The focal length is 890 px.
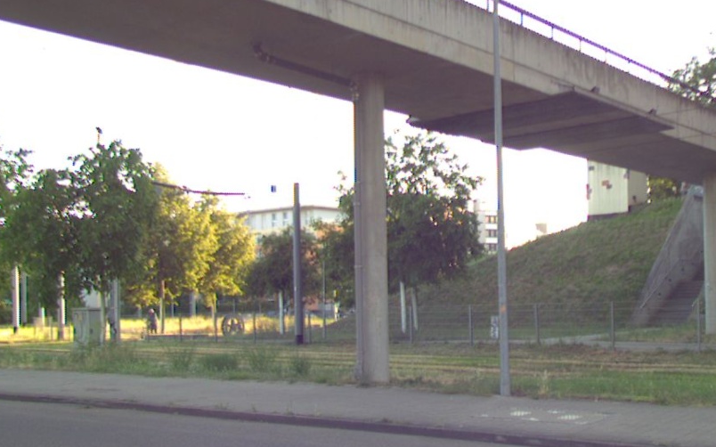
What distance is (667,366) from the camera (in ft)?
72.8

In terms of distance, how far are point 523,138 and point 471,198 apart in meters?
10.5

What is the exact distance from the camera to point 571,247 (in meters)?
44.5

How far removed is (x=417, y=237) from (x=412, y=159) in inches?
195

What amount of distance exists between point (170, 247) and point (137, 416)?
139 feet

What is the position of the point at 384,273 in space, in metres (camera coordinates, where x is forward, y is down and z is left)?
(17.26, 0.97, -0.52)

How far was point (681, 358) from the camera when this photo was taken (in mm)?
23571

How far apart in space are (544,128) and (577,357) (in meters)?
6.89

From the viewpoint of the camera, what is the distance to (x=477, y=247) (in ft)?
112

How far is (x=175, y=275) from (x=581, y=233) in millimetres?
24963

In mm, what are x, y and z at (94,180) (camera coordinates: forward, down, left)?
(24752, -1105, 7180)

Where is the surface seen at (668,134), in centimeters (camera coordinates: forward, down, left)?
(2432, -235, -852)

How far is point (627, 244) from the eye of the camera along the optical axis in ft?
139

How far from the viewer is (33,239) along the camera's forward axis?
23.0m

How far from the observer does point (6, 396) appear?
16454 millimetres

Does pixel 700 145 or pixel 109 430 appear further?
pixel 700 145

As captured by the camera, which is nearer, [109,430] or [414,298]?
[109,430]

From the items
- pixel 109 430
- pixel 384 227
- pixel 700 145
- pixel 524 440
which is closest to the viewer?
pixel 524 440

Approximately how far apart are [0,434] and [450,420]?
19.2 feet

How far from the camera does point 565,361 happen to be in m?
24.7

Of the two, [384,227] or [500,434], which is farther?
[384,227]

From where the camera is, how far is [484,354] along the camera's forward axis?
27787mm

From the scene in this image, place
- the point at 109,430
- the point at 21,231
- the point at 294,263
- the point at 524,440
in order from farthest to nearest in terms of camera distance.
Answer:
the point at 294,263
the point at 21,231
the point at 109,430
the point at 524,440
